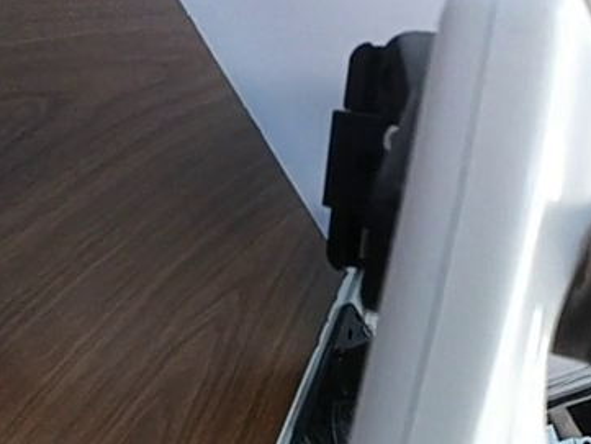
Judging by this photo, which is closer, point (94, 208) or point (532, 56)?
point (532, 56)

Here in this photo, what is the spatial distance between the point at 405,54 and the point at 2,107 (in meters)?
0.26

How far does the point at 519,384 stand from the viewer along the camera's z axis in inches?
1.81

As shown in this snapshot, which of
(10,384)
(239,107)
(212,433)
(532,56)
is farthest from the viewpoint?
(239,107)

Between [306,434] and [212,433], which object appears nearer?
[212,433]

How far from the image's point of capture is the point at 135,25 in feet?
1.47

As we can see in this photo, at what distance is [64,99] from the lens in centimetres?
33.8

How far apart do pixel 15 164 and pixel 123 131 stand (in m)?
0.10

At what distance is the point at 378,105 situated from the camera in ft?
0.46

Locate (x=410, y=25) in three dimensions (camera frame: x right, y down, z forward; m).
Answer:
(0.115, -0.209, 0.549)

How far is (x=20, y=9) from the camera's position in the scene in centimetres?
33.1

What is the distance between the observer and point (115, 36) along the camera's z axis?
16.40 inches

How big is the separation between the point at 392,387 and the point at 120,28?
44.6 centimetres

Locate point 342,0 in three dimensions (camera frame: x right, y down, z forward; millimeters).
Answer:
(46, -236, 557)

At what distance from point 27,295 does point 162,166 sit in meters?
0.17

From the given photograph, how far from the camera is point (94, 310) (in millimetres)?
290

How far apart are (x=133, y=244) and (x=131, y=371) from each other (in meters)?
0.08

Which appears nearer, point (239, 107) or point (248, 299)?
point (248, 299)

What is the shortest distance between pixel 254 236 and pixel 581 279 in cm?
42.5

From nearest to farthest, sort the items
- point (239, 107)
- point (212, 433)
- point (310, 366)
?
point (212, 433) → point (310, 366) → point (239, 107)

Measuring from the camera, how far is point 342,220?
14.8 centimetres

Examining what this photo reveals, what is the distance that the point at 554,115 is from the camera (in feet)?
0.15

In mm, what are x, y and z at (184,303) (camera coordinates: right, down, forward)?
(-74, 53, 356)
